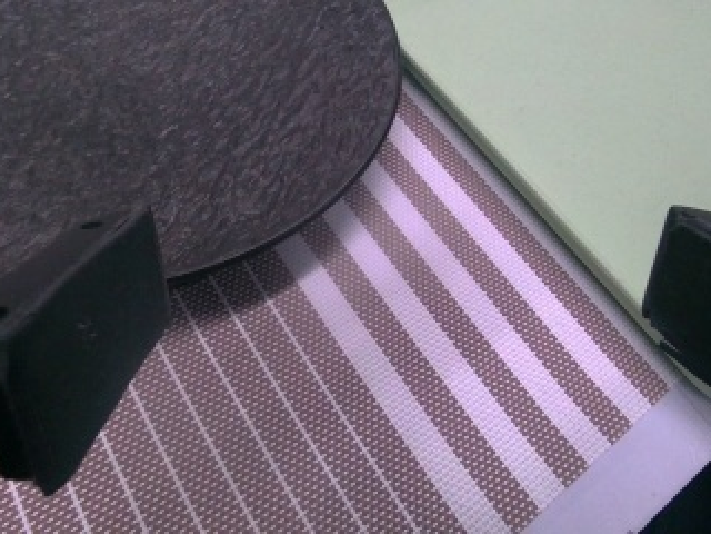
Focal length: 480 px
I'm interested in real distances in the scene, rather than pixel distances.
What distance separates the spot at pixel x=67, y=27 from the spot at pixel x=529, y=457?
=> 0.246 meters
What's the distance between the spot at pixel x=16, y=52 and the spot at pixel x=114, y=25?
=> 0.039 meters
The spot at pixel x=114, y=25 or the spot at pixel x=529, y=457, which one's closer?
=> the spot at pixel x=529, y=457
